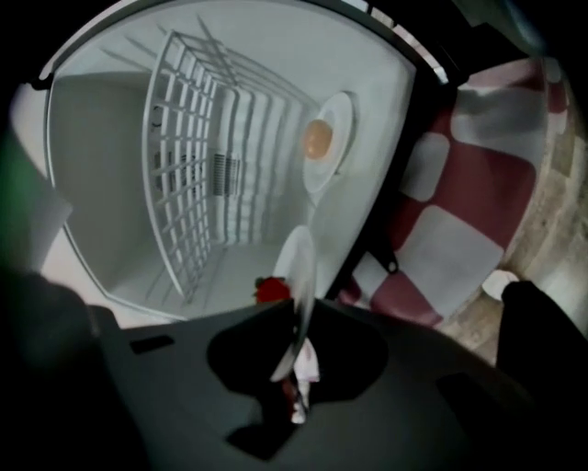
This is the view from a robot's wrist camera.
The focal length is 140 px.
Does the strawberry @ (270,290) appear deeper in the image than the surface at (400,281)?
Yes.
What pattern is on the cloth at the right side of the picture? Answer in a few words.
Red and white checks
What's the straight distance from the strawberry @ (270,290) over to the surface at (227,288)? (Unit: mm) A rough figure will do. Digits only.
132
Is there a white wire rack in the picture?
Yes, there is.
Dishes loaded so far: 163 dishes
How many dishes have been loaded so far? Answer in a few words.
163 dishes
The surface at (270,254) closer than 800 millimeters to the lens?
Yes.
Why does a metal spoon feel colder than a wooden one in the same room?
Metal conducts heat away from your hand faster than wood does.
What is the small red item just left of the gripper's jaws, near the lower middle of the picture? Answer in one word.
Strawberry
